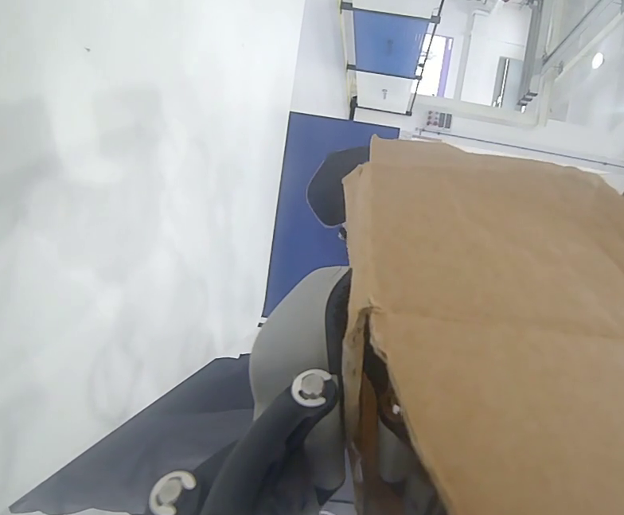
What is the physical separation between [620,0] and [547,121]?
5.261 feet

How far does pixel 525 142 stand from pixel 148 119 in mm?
6304

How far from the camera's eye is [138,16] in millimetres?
252

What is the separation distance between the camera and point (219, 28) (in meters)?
0.365

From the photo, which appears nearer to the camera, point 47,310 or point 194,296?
point 47,310

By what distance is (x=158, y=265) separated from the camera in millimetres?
313

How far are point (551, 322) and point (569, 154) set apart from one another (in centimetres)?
651.4

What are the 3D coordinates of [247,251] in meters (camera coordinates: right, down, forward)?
(-0.086, -0.008, 0.534)

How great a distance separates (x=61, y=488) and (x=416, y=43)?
5188 millimetres

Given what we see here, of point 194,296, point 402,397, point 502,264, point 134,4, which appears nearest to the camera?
point 402,397

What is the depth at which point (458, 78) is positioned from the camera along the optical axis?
6.272 metres

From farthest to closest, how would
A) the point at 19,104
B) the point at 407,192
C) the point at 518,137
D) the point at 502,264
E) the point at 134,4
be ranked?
1. the point at 518,137
2. the point at 134,4
3. the point at 19,104
4. the point at 407,192
5. the point at 502,264

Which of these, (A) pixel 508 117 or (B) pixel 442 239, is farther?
(A) pixel 508 117

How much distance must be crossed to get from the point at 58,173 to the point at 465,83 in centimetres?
723.7

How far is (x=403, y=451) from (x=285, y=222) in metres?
0.631

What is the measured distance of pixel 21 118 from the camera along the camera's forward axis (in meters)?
0.184

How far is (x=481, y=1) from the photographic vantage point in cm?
608.8

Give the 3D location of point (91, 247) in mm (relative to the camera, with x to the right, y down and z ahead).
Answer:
(-128, -5, 237)

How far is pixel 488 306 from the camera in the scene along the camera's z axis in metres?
0.082

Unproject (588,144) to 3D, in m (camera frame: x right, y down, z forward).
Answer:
(3.960, -1.663, 5.164)

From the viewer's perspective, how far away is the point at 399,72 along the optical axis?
16.960 feet

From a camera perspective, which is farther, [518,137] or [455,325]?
[518,137]

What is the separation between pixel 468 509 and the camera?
0.054 m
